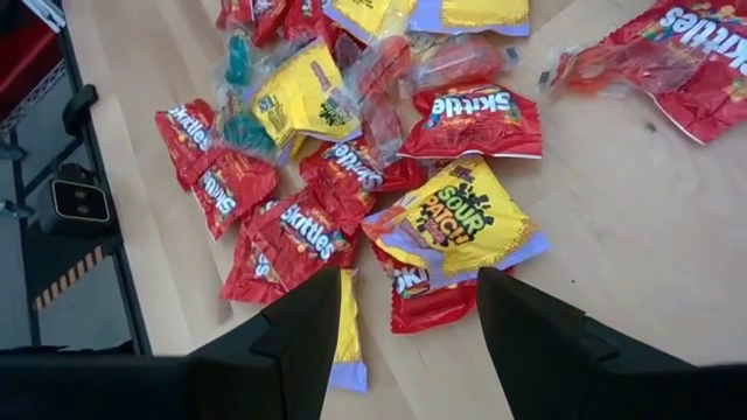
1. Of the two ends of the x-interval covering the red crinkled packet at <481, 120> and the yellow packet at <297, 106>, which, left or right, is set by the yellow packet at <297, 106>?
left
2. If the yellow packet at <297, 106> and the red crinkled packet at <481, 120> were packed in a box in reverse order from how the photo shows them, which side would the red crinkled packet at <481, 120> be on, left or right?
left
